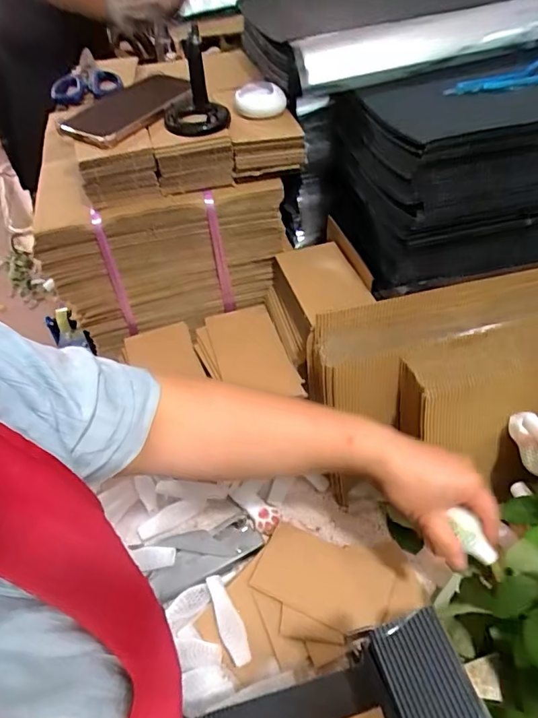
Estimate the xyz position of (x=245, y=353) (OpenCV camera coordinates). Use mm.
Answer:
(-28, -6, 574)

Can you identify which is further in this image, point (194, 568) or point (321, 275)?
point (321, 275)

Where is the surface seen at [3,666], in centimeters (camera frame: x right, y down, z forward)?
(-10.3, 11.8, 18.6)

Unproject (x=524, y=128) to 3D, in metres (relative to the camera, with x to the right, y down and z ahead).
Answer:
(0.218, -0.195, 0.411)

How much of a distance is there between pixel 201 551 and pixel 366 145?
0.47m

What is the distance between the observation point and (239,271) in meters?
0.62

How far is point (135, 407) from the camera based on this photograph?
35.1cm

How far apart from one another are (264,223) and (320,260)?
0.280ft

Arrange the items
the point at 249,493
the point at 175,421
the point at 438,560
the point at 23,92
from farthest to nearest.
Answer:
the point at 23,92, the point at 249,493, the point at 438,560, the point at 175,421

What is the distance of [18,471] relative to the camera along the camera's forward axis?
9.49 inches

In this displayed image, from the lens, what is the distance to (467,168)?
420 mm

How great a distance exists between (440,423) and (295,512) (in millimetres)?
209

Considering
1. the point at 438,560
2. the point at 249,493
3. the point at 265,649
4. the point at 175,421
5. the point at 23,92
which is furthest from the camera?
the point at 23,92

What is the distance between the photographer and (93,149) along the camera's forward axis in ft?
1.55

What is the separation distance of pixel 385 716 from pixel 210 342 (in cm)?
40.3

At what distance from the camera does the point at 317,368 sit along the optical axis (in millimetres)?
512

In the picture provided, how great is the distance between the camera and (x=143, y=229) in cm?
53.9

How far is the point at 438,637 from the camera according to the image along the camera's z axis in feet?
1.01

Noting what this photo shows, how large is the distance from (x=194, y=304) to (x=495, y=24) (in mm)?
468

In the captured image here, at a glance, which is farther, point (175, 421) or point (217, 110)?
point (217, 110)

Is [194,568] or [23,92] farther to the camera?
[23,92]

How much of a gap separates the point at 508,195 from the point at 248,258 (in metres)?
0.30

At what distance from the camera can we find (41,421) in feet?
0.90
